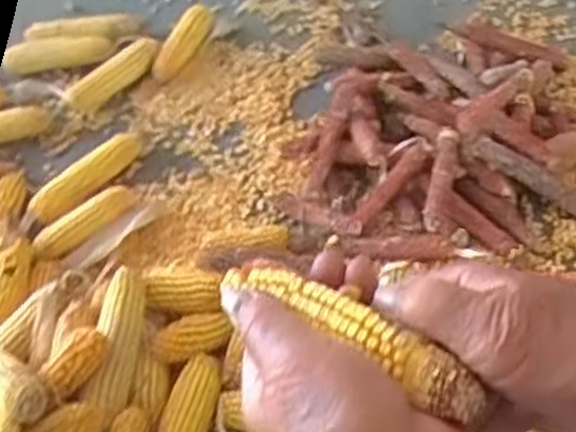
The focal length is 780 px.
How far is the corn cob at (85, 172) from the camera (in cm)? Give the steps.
Opposite edges: (32, 215), (139, 135)
Real size ≈ 18.8 cm
Apparent size = √((139 − 32)² + (215 − 135)²) = 134 px
Distance = focal length × real size / apparent size = 780 × 18.8 / 134 = 109.4 cm
